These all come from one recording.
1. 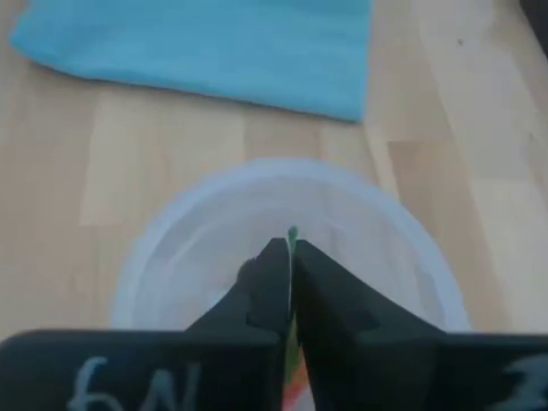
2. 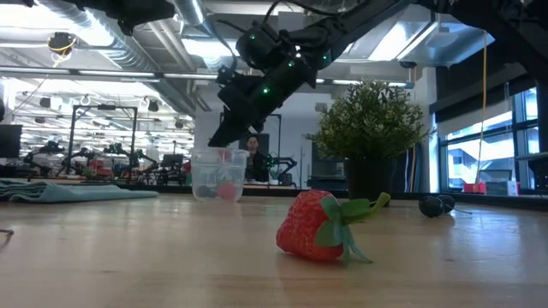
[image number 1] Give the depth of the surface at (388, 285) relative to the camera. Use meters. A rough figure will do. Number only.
0.17
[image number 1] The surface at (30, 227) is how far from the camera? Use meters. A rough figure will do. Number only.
0.18
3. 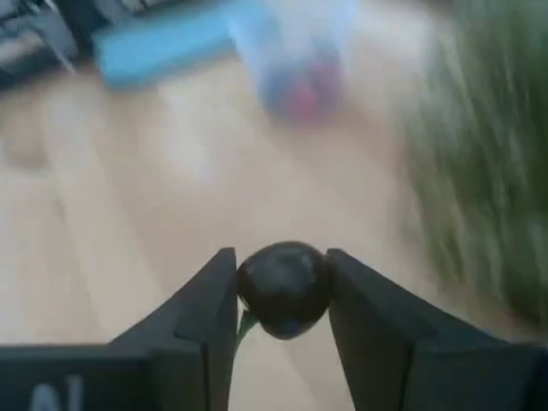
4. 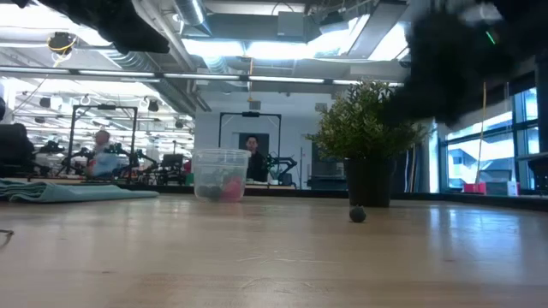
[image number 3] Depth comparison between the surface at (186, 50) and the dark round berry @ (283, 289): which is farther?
surface at (186, 50)
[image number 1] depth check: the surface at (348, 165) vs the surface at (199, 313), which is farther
surface at (348, 165)
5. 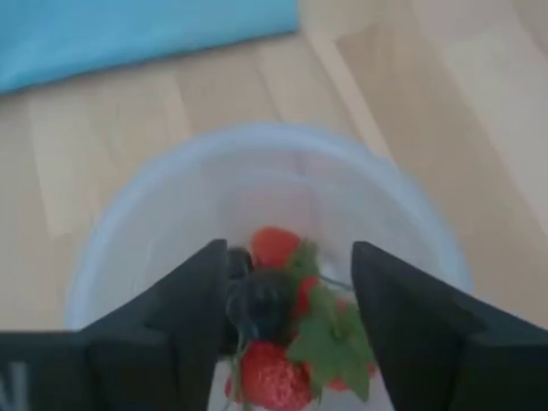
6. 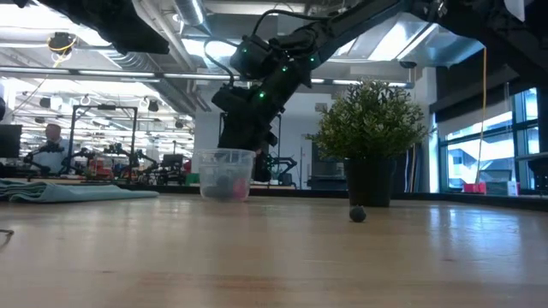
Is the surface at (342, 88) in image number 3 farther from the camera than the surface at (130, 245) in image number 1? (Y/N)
Y
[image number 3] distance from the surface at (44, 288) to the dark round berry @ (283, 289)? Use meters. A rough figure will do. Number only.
0.25
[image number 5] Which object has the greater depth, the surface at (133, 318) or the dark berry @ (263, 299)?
dark berry @ (263, 299)
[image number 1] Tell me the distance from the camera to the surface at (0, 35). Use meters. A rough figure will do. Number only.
0.22
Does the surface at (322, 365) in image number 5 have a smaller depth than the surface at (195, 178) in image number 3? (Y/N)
Y
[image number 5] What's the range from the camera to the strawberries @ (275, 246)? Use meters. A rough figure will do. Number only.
0.16
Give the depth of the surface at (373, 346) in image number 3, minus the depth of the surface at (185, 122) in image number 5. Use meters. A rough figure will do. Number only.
-0.12
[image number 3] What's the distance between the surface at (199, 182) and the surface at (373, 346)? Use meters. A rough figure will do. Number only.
0.27
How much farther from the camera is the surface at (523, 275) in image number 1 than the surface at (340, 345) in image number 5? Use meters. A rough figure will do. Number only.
0.07
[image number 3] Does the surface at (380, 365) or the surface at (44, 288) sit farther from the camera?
surface at (44, 288)
